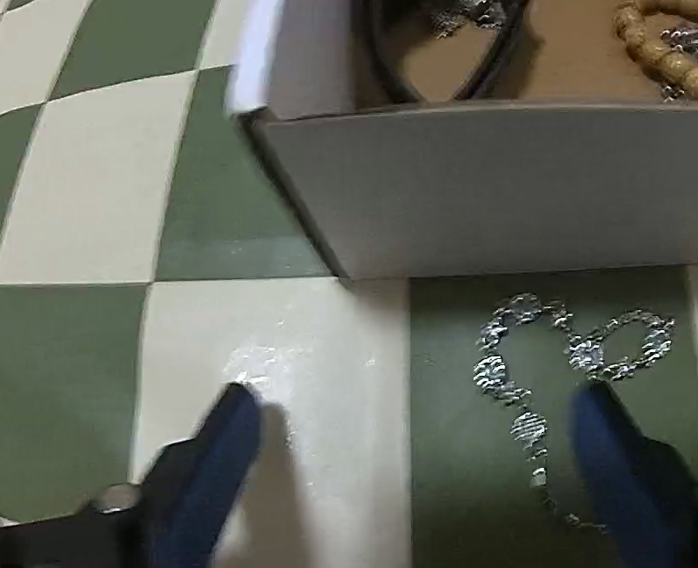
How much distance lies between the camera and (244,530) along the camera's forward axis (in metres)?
0.121

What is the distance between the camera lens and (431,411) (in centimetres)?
12.2

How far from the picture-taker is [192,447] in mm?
92

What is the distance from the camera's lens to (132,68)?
181 millimetres

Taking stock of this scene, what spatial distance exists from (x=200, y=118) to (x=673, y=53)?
149 mm

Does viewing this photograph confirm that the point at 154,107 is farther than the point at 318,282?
Yes

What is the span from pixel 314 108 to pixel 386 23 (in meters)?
0.074

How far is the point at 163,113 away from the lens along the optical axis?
0.169 m

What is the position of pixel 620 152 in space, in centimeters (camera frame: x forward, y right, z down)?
(7.4, 4.2, -2.0)

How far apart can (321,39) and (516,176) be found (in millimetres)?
53

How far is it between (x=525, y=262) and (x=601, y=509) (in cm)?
5.9

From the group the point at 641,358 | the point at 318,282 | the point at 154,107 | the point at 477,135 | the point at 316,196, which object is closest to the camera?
the point at 477,135

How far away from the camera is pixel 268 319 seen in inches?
5.40

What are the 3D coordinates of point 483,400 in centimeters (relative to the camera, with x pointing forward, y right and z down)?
(12.0, 3.1, 2.7)

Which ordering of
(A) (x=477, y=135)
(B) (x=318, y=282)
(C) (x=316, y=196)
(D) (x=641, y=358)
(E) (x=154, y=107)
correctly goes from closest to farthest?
(A) (x=477, y=135) → (C) (x=316, y=196) → (D) (x=641, y=358) → (B) (x=318, y=282) → (E) (x=154, y=107)

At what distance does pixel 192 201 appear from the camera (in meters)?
0.154

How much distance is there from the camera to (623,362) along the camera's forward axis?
115 mm

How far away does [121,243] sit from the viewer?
15.4cm

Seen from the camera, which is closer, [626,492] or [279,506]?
[626,492]

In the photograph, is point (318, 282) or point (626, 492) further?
point (318, 282)

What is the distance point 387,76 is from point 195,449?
0.350 feet

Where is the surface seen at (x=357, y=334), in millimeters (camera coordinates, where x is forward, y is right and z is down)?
(131, 2, 12)
